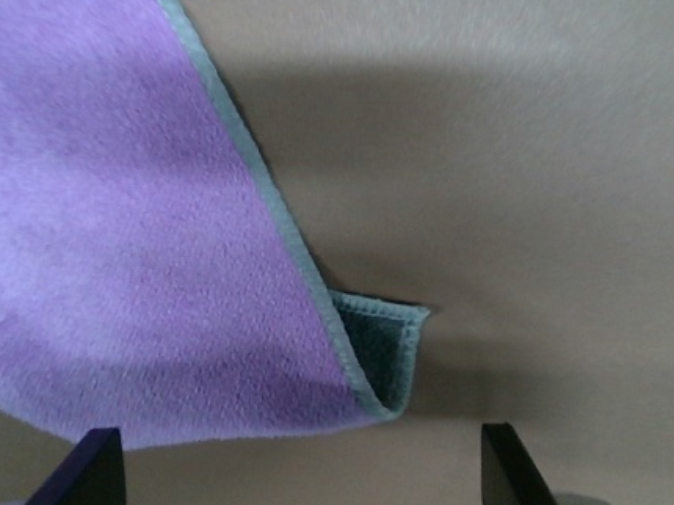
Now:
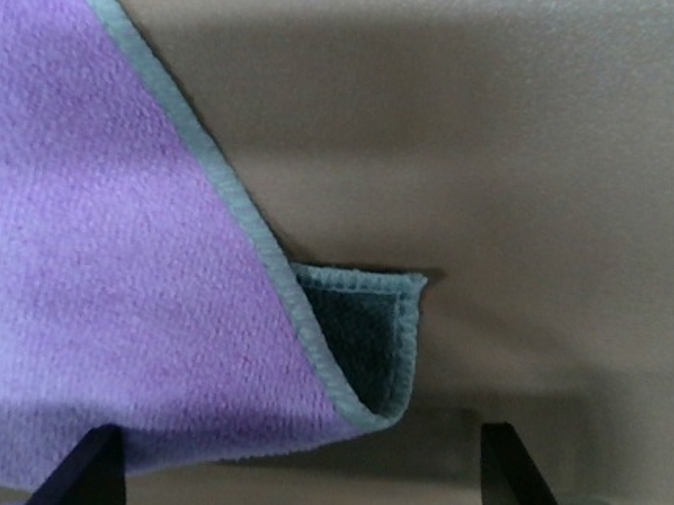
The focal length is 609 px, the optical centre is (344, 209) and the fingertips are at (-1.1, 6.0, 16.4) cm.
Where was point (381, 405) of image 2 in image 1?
[386, 402]
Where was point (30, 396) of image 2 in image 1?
[115, 373]
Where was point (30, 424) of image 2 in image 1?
[110, 396]
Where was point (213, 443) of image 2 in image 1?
[257, 422]
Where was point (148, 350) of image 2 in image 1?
[212, 347]
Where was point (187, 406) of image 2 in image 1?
[239, 392]
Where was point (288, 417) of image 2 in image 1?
[318, 406]
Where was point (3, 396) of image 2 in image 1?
[93, 371]
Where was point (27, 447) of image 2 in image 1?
[104, 415]
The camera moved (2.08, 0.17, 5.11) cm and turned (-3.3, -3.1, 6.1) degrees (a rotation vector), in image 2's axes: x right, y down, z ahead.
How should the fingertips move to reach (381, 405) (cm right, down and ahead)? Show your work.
Same point in image 1: (386, 402)
Lens distortion: small
Corrected for the turn = (386, 402) rotated by (3.3, 3.1, -6.1) degrees = (437, 358)
Disparity in x = 437 - 381 = 56 px
Pixels from centre = 437 - 344 = 93 px
Depth = (focal length * move right - pixels from centre * move ahead) / disparity = (609 * 2.08 - 93 * 5.11) / 56 = (1266.72 - 475.23) / 56 = 791.49 / 56 = 14.1 cm
Right of the camera = (x - centre x) * depth / focal length = (381 - 344) * 14.1 / 609 = 0.9 cm
Down from the camera = (y - centre y) * depth / focal length = (405 - 209) * 14.1 / 609 = 4.5 cm
From the fingertips = (right, down, depth) - fingertips = (0.9, 4.5, 14.1) - (-1.1, 6.0, 16.4) = (2.0, -1.5, -2.3) cm
If I closed now, would that point be between the fingertips? maybe
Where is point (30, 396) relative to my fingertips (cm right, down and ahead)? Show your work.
Same point in image 1: (115, 373)
Lens distortion: small
Corrected for the turn = (115, 373) rotated by (3.3, 3.1, -6.1) degrees = (171, 354)
Disparity in x = 171 - 30 = 141 px
Pixels from centre = 171 - 344 = -173 px
Depth = (focal length * move right - pixels from centre * move ahead) / disparity = (609 * 2.08 - (-173) * 5.11) / 141 = (1266.72 - (-884.03)) / 141 = 2150.75 / 141 = 15.3 cm
Right of the camera = (x - centre x) * depth / focal length = (30 - 344) * 15.3 / 609 = -7.9 cm
Down from the camera = (y - centre y) * depth / focal length = (396 - 209) * 15.3 / 609 = 4.7 cm
From the fingertips = (right, down, depth) - fingertips = (-7.9, 4.7, 15.3) - (-1.1, 6.0, 16.4) = (-6.8, -1.3, -1.1) cm
If I closed now, would that point be between the fingertips? no
